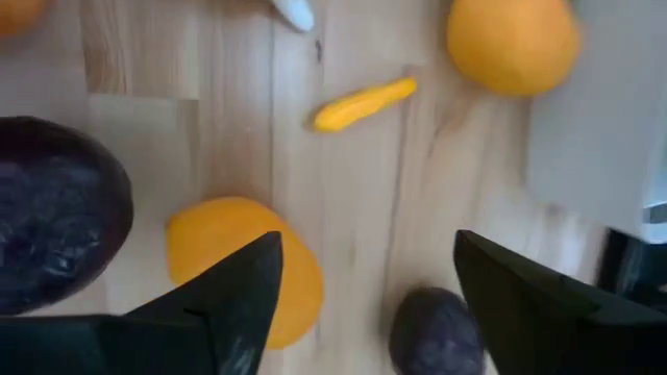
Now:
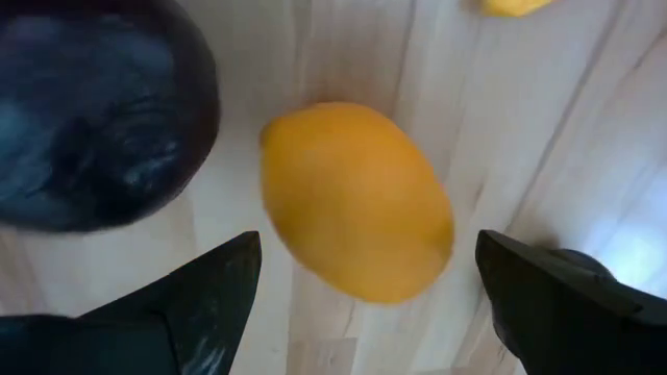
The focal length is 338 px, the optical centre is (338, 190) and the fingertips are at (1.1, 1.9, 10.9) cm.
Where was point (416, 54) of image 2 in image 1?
[280, 161]
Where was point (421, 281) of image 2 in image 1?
[304, 323]
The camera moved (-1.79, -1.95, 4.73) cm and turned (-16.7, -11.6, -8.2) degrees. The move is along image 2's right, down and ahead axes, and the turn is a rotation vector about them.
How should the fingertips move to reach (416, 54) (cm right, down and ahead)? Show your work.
Match in image 1: (280, 161)
Lens distortion: small
Corrected for the turn = (280, 161) rotated by (16.7, 11.6, 8.2) degrees = (360, 54)
Disparity in x = 360 - 416 = -56 px
Pixels from centre = 360 - 338 = 22 px
Depth = (focal length · move right - pixels from centre · move ahead) / disparity = (338 · (-1.79) - 22 · 4.73) / (-56) = (-605.02 - 104.06) / (-56) = -709.08 / (-56) = 12.7 cm
Right of the camera = (x - centre x) · depth / focal length = (416 - 338) · 12.7 / 338 = 2.9 cm
Down from the camera = (y - centre y) · depth / focal length = (54 - 190) · 12.7 / 338 = -5.1 cm
Offset = (right, down, depth) - fingertips = (2.9, -5.1, 12.7) - (1.1, 1.9, 10.9) = (1.8, -7.0, 1.8) cm
Between the fingers? no
